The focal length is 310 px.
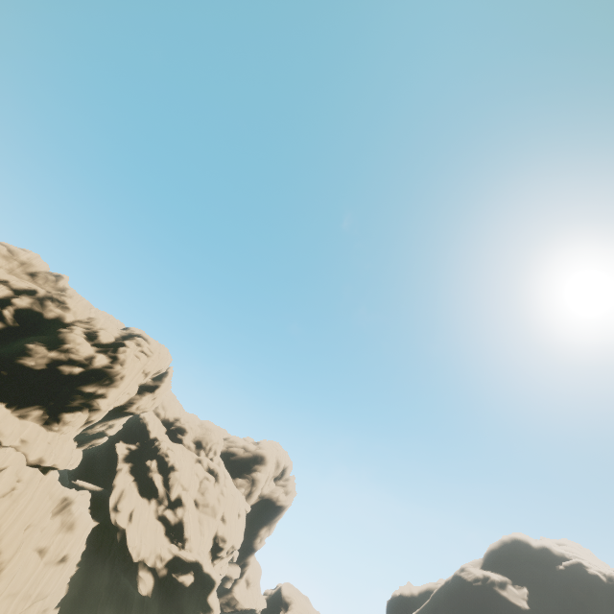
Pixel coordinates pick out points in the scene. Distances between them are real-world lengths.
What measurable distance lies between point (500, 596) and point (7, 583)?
75666mm

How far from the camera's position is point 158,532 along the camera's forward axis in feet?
142

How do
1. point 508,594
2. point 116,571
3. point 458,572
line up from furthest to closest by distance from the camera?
point 458,572 → point 508,594 → point 116,571

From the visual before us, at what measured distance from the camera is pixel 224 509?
5359 cm

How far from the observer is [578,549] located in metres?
78.1

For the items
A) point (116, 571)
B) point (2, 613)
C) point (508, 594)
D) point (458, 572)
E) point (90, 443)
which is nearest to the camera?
point (2, 613)

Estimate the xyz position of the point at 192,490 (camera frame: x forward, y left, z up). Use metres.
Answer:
(52.12, 19.47, -31.19)

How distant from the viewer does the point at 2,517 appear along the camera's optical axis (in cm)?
2638

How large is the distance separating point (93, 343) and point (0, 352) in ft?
28.7

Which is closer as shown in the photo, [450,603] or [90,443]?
[90,443]

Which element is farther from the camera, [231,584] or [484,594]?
[231,584]

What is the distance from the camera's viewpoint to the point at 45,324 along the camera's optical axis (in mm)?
41656

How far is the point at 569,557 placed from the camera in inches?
2601

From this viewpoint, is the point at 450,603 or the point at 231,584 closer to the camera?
the point at 450,603

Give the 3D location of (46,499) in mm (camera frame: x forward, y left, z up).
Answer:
(30781, 26116, -19286)

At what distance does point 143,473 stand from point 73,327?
27258mm

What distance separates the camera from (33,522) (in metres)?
29.4

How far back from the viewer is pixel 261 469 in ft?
255

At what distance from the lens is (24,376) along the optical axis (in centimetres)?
3425

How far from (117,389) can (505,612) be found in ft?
253

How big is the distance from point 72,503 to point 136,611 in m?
17.0

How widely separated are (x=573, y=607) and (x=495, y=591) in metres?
14.7

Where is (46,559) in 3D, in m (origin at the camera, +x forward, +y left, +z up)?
(31.58, 26.79, -26.00)
